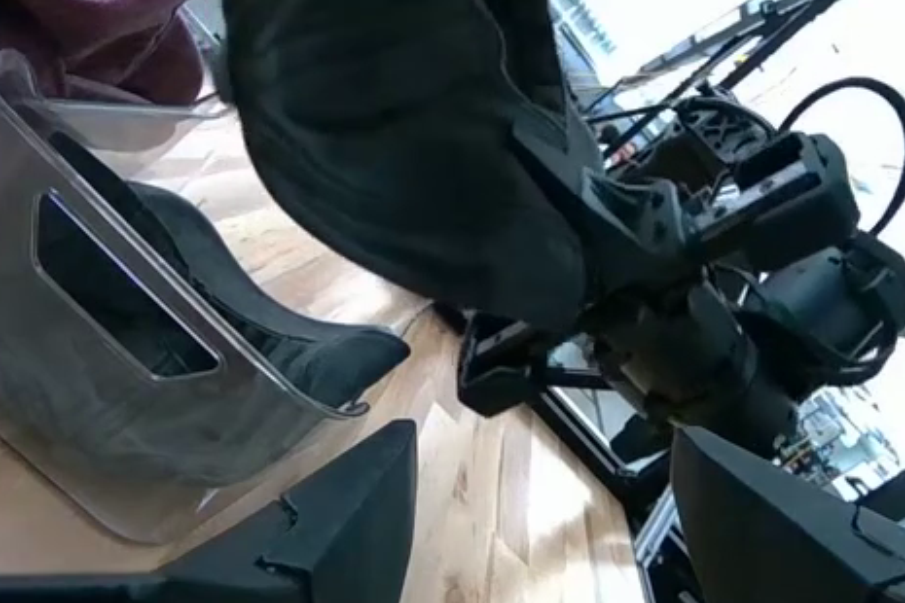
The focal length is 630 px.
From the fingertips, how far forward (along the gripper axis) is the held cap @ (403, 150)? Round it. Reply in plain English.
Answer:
The approach depth from the fingertips to the held cap @ (403, 150) is about 12 centimeters.
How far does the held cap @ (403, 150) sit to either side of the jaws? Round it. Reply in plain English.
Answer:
The lateral move that lines the hand up with the held cap @ (403, 150) is 4 centimeters to the left.
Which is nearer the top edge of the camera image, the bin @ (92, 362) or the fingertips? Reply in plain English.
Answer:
The bin @ (92, 362) is nearer the top of the camera image than the fingertips.
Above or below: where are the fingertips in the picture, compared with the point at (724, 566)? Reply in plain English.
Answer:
In the picture, the fingertips are above the point at (724, 566).
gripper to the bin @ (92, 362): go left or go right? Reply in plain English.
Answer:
The lateral correction needed for the bin @ (92, 362) is to the left.
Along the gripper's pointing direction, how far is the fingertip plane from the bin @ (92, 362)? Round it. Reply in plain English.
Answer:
Projected onto the approach axis, the distance from the fingertips to the bin @ (92, 362) comes to 11 centimeters.
